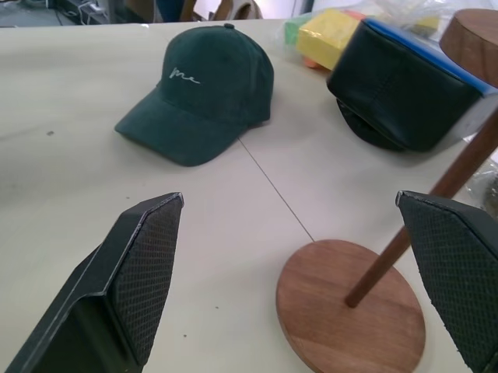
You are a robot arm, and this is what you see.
<question>From this photo, how wide is the cap near (204, 92) (centimeters)?</question>
<answer>15.3 centimetres</answer>
<question>Camera-to-cap near (204, 92) range (centimeters)?</question>
<answer>41.6 centimetres</answer>
